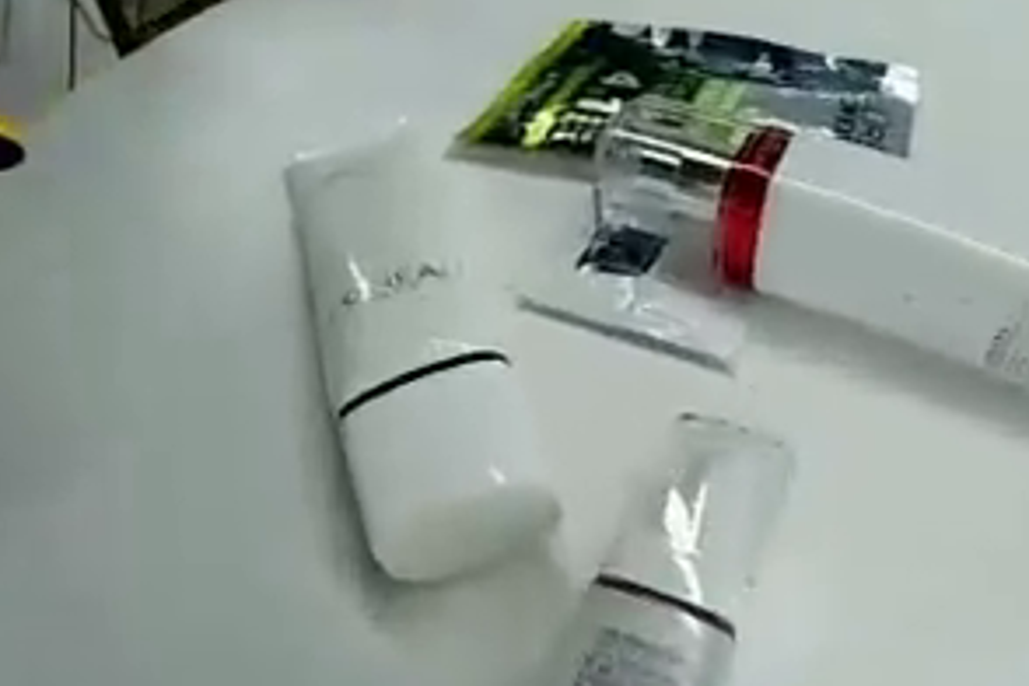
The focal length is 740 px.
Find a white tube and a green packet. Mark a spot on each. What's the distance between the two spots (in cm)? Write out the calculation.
White tube: pixel (411, 334), depth ~ 16.3 cm
Green packet: pixel (568, 92), depth ~ 27.7 cm
Offset in the image plane ~ 11.0 cm
Depth offset = 27.7 - 16.3 = 11.4 cm
Total distance = sqrt(offset in the image plane**2 + depth offset**2) = sqrt(11.0**2 + 11.4**2) = 15.8 cm
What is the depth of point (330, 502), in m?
0.173
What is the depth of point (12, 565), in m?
0.163
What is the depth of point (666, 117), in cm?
20.4
